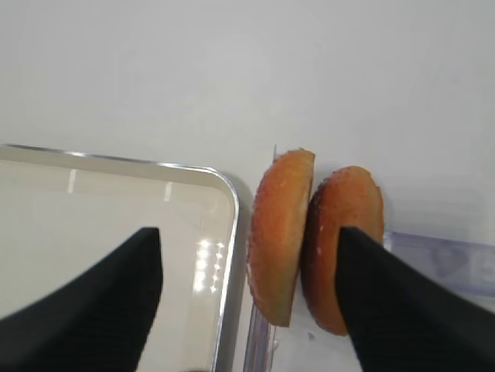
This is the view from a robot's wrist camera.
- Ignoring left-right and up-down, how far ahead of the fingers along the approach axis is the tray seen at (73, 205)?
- Approx. 175 mm.
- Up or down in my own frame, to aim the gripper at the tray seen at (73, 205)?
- Move down.
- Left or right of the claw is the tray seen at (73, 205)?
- From what I can see, left.
